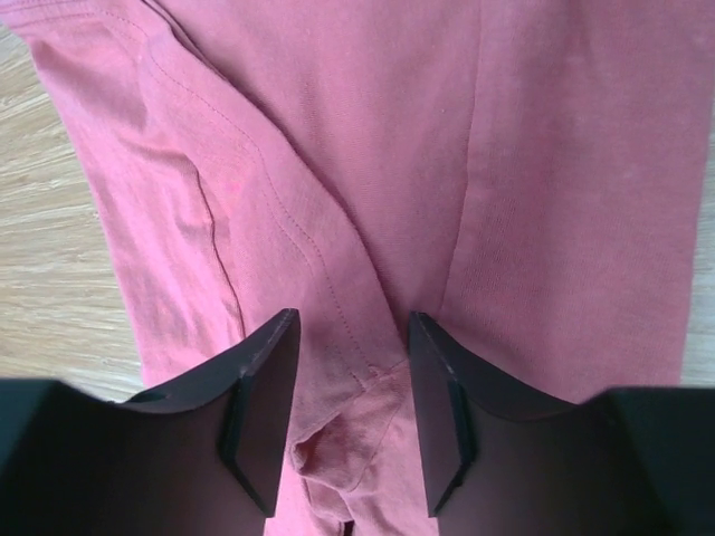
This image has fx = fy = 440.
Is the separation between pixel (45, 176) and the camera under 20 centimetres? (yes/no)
no

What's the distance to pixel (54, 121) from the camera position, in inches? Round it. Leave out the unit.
9

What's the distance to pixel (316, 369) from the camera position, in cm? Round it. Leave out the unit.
16

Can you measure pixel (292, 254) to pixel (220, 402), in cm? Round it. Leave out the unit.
9

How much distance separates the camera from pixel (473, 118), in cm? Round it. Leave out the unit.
13

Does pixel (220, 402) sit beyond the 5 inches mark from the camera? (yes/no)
no

